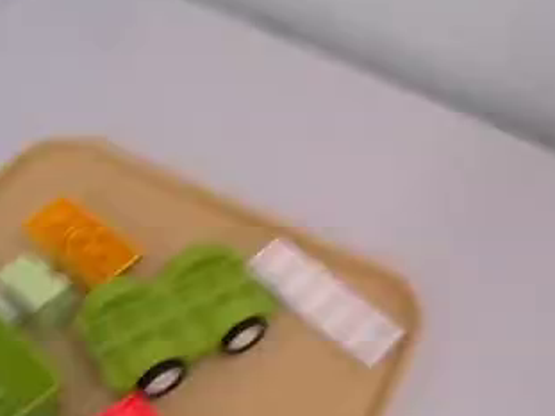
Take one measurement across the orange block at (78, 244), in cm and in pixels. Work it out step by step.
True size ≈ 3.2 cm
Edges: (61, 265), (99, 220)
Size in pixels = √((99 - 61)² + (265 - 220)²) = 59 px
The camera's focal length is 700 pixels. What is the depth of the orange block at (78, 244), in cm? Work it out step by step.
Distance from the camera = focal length · true size / size in pixels = 700 · 3.2 / 59 = 38.0 cm
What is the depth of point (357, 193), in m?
0.465
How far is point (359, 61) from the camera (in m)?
0.565
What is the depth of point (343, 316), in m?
0.395
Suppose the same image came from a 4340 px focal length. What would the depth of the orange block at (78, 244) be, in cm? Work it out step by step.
Distance from the camera = focal length · true size / size in pixels = 4340 · 3.2 / 59 = 235.4 cm
